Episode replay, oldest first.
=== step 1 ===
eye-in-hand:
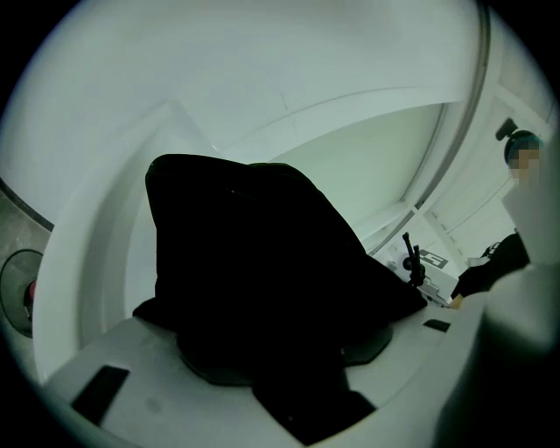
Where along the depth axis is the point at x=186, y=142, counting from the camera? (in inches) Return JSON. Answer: {"estimate_in": 8.2}
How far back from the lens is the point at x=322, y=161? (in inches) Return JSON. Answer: {"estimate_in": 23.7}
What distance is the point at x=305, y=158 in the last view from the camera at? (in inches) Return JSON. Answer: {"estimate_in": 21.9}
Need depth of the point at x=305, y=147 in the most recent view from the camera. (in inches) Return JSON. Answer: {"estimate_in": 20.2}
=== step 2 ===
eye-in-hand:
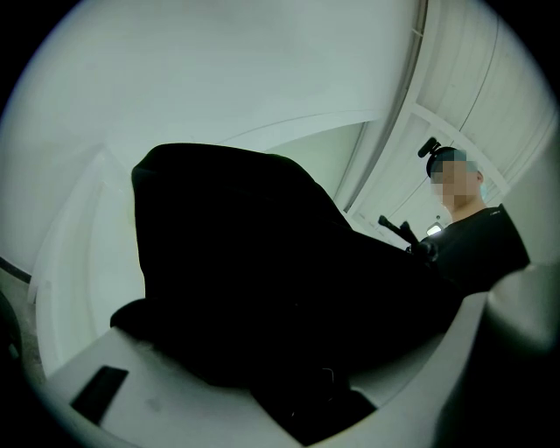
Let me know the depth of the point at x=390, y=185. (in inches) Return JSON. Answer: {"estimate_in": 58.6}
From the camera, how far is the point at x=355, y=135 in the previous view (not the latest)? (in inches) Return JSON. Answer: {"estimate_in": 20.9}
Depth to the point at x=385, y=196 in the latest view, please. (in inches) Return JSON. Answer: {"estimate_in": 64.9}
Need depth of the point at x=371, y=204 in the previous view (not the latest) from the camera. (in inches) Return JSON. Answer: {"estimate_in": 51.0}
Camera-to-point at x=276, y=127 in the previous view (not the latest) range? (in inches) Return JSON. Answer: {"estimate_in": 11.6}
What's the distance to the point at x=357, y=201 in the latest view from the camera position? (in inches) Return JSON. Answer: {"estimate_in": 74.9}
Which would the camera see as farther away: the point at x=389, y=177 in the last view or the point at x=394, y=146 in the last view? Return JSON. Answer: {"estimate": "point at x=389, y=177 in the last view"}
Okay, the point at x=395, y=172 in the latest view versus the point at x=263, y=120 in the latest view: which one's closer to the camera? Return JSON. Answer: {"estimate": "point at x=263, y=120 in the latest view"}
